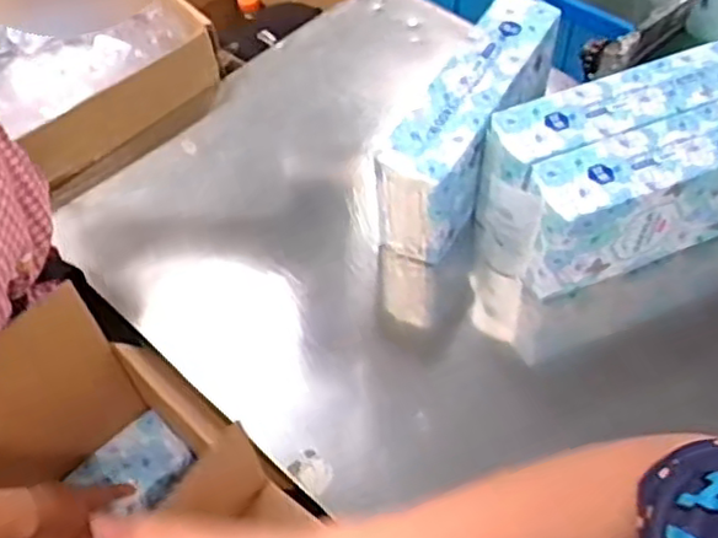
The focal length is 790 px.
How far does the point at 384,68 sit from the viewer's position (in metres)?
1.194

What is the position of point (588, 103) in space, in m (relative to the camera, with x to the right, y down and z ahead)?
(0.272, -0.196, 0.922)

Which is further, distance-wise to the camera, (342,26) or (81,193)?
(342,26)

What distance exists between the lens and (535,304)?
0.995m

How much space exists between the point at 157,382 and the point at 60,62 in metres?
0.590

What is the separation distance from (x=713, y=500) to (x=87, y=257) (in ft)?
2.822

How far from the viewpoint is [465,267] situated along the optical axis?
3.503 ft

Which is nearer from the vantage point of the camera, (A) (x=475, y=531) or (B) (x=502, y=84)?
(A) (x=475, y=531)

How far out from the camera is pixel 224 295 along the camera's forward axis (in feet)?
3.403

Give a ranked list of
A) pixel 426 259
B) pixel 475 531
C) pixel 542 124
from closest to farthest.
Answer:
1. pixel 475 531
2. pixel 542 124
3. pixel 426 259

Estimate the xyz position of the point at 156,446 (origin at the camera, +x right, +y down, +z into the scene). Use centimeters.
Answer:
(-26.2, 23.1, 103.1)

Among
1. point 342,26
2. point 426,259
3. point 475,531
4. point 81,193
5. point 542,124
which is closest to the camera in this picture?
point 475,531

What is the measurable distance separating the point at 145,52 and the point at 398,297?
0.569 meters

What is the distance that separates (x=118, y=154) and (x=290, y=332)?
0.347m

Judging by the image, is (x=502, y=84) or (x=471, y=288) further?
(x=471, y=288)

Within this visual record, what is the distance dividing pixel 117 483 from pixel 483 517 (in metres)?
0.649

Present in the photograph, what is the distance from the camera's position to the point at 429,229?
3.125 ft

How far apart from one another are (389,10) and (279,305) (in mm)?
542

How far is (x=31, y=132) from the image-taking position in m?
1.052

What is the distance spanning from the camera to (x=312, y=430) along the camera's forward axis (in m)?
0.932

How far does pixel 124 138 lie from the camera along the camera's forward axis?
1.100 m

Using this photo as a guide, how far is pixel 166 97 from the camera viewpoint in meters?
1.121

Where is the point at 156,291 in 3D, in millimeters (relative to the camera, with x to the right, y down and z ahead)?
(-265, 30, 1041)
